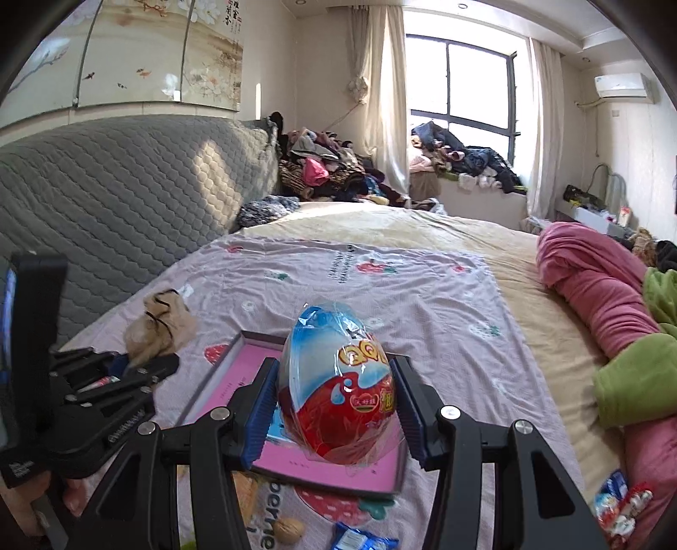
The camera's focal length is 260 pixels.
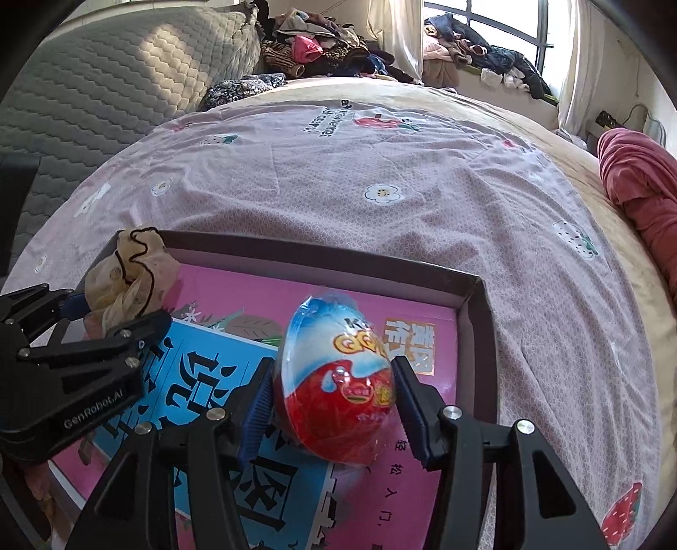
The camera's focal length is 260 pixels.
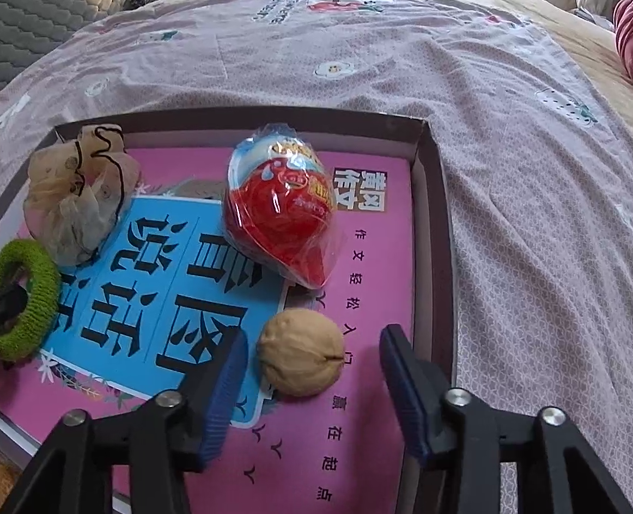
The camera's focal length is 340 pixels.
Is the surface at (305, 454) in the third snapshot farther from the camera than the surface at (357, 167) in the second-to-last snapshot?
nope
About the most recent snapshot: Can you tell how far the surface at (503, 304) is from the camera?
5.7 inches
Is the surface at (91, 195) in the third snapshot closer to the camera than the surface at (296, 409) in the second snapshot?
nope
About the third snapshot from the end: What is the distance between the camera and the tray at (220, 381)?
15.1 inches
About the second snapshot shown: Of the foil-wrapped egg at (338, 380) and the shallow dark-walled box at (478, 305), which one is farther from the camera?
the shallow dark-walled box
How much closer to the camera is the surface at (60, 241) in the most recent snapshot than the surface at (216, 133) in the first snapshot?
33.1 inches
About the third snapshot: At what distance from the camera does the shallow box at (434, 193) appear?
6.2 inches
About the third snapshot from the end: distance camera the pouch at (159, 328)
6.5 inches
